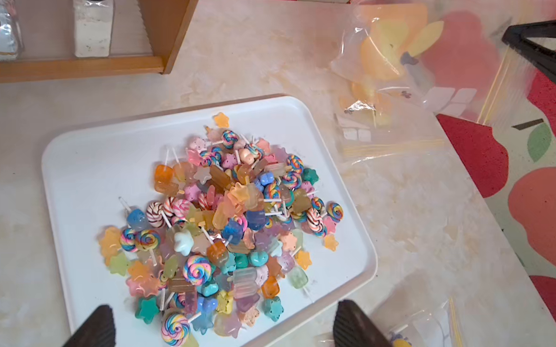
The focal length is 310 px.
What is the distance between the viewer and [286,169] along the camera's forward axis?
416 mm

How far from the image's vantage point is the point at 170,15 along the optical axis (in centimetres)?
33.7

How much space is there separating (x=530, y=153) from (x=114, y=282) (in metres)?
0.750

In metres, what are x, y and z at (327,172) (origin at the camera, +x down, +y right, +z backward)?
(-0.003, 0.069, -0.500)

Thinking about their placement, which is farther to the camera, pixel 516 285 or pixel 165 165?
pixel 516 285

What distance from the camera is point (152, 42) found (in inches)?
15.79

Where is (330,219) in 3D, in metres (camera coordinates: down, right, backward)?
(0.057, 0.068, -0.466)

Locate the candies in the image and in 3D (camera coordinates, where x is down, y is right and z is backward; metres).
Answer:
(224, 234), at (0.062, -0.061, -0.344)

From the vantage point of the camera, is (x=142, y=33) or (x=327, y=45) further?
(x=327, y=45)

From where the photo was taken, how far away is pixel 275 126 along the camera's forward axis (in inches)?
18.76

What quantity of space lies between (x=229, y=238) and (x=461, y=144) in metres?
0.631

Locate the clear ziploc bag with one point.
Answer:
[423,59]

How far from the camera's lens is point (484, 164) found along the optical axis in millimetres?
748

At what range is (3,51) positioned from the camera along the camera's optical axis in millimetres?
255

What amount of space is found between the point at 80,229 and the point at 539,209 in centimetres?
78.8

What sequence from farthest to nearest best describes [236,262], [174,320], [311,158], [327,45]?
1. [327,45]
2. [311,158]
3. [236,262]
4. [174,320]

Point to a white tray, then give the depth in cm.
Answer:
[88, 176], 31.3 cm

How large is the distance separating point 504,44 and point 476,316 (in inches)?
15.23

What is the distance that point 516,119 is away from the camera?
689mm

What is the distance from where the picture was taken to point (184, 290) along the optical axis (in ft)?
1.042
